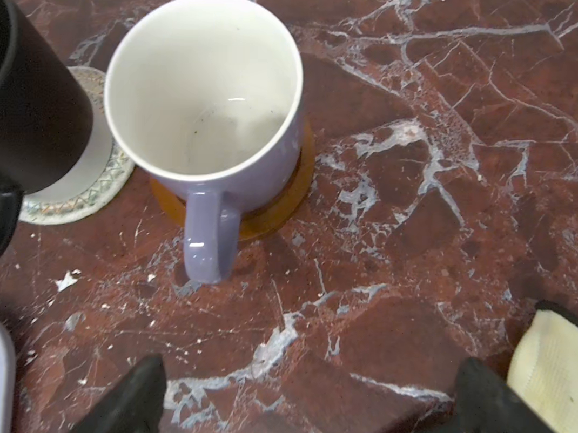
* **claw tip to the light blue cup distance:** 16.4cm
* **claw tip to the amber saucer coaster @ (266, 220) distance:** 13.5cm
